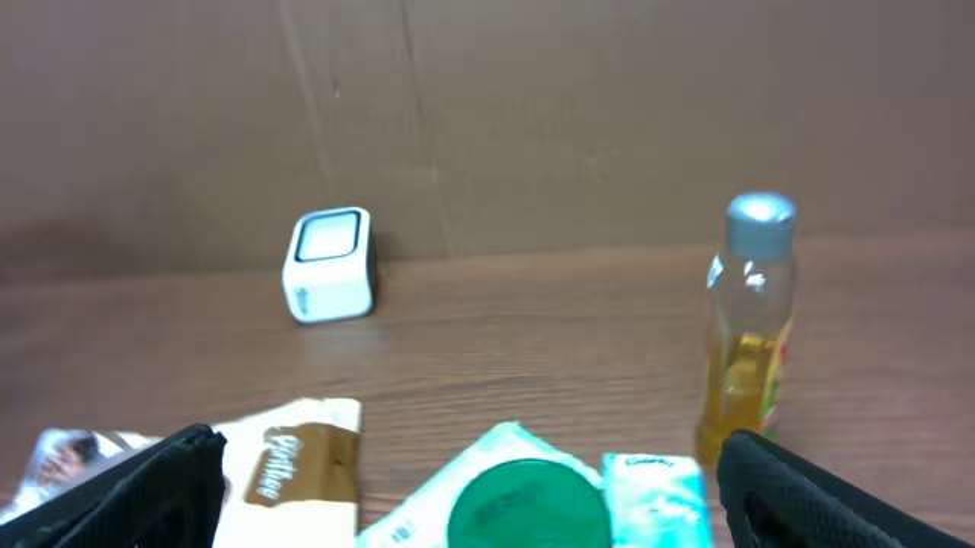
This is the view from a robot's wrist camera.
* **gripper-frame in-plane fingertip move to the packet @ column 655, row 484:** right 9.2 cm, then down 14.3 cm
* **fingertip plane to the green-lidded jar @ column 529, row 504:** 6.5 cm
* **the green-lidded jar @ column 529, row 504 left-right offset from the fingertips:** right 1.8 cm
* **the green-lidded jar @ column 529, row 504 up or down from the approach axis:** down
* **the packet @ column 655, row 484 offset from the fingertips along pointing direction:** 12.2 cm
